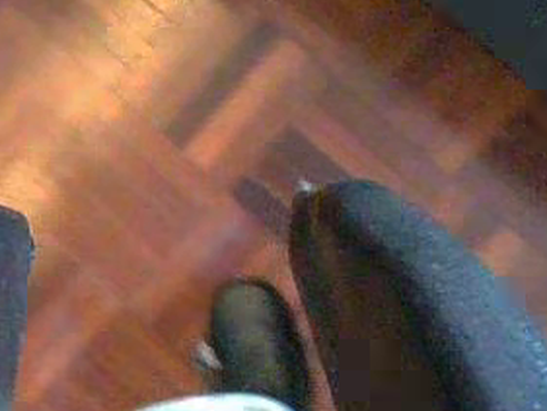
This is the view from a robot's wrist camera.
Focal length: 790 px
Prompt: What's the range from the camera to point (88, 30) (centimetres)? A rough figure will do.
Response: The camera is separated from point (88, 30) by 63 centimetres.

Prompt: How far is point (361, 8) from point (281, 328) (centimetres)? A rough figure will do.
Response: The estimated distance from point (281, 328) to point (361, 8) is 26 centimetres.

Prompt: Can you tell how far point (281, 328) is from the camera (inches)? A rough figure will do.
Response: Point (281, 328) appears at a camera distance of 24 inches.

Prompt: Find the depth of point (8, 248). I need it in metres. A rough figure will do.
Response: From the viewpoint of this photo, point (8, 248) is 0.08 metres away.

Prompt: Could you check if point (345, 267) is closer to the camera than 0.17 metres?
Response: Yes

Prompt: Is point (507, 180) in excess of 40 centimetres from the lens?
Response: Yes

